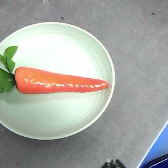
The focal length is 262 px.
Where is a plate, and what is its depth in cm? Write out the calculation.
Location: (59, 116)
Endpoints: (48, 22), (48, 139)
Span in pixels = 139 - 22 = 117 px
Physical span ≈ 19.5 cm
Depth = focal length * physical span / span in pixels = 262 * 19.5 / 117 = 43.7 cm
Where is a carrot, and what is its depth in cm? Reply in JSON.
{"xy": [59, 81], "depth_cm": 41.0}
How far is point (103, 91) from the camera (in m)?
0.43
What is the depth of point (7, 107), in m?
0.41
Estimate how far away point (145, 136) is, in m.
0.41
